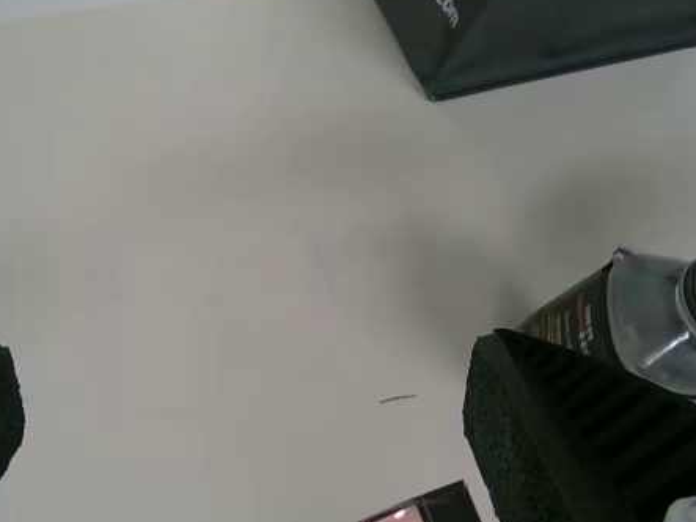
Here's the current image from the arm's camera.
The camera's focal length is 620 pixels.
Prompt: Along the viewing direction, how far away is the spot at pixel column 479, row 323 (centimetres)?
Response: Measured from the camera, the spot at pixel column 479, row 323 is 40.1 centimetres away.

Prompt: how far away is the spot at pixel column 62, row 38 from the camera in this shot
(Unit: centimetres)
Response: The camera sees the spot at pixel column 62, row 38 at a depth of 40.0 centimetres.

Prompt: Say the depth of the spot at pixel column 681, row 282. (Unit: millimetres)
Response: The range from the camera to the spot at pixel column 681, row 282 is 271 millimetres.

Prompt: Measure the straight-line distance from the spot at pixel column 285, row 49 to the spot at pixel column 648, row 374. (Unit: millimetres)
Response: Taking depth into account, the spot at pixel column 285, row 49 and the spot at pixel column 648, row 374 are 314 millimetres apart.

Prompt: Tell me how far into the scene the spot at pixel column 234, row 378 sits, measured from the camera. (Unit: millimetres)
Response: The distance from the camera to the spot at pixel column 234, row 378 is 346 millimetres.

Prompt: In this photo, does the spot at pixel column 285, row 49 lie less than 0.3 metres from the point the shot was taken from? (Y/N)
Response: N

